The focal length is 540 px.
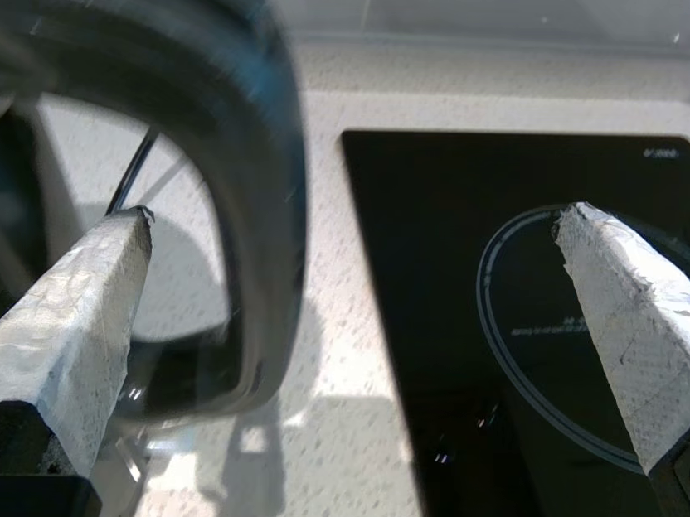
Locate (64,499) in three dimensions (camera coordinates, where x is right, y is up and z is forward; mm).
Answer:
(-33, -28, 60)

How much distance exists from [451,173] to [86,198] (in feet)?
0.844

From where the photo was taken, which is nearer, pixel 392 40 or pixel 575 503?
pixel 575 503

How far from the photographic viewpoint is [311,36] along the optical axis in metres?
0.420

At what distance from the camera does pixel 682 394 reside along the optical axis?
8.3 cm

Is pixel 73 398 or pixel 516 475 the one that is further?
pixel 516 475

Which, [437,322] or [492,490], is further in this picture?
[437,322]

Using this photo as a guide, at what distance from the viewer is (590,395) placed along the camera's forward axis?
1.032 ft

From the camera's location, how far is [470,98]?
468 mm

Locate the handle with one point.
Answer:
(265,195)

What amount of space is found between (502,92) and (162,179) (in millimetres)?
303

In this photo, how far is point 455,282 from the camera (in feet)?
1.132

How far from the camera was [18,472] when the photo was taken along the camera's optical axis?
2.57 inches

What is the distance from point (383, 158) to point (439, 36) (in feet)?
0.411

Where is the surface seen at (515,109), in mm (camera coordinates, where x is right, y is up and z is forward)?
(146, 129, 471)

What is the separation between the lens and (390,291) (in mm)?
332

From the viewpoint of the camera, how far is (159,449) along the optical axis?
25.5cm

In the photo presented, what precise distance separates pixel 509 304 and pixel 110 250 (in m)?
0.287
